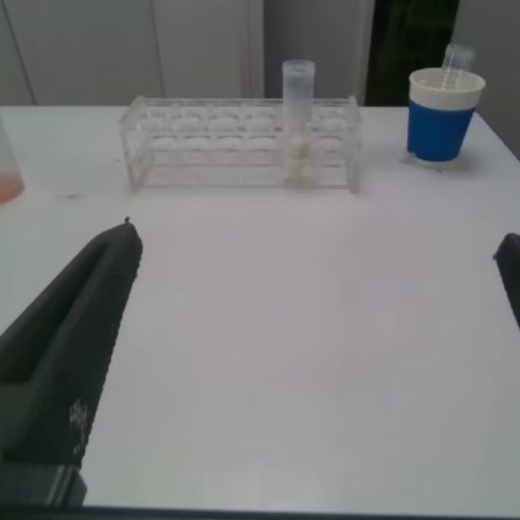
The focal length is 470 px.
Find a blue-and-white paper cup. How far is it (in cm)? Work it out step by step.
Pixel: (442, 107)
Edge pixels: (409, 114), (471, 116)
Apparent span = sqrt((471 - 409)^2 + (116 - 114)^2) = 62 px
Actual span ≈ 6.4 cm
Distance = focal length * actual span / apparent span = 470 * 6.4 / 62 = 48.5 cm
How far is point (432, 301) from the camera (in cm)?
35.7
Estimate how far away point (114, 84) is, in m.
1.365
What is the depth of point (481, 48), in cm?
143.2
